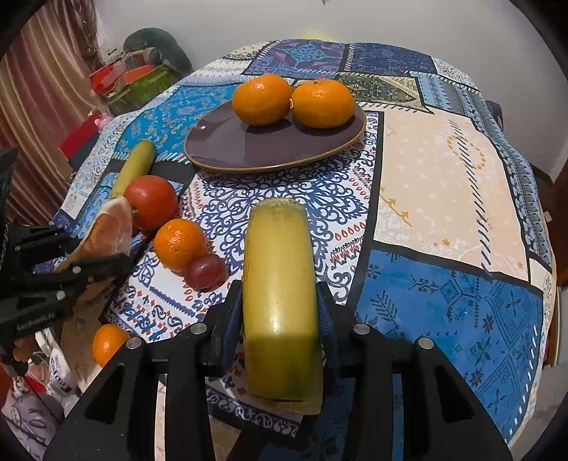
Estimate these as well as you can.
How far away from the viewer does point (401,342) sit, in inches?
2.7 in from the camera.
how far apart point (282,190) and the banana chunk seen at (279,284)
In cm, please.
My estimate is 9.1 cm.
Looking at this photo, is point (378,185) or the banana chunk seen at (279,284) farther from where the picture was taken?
Farther: point (378,185)
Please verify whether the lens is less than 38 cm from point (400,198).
Yes.
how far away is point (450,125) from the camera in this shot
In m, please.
About 0.191 m.
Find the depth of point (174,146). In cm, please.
About 24.3 cm from the camera.
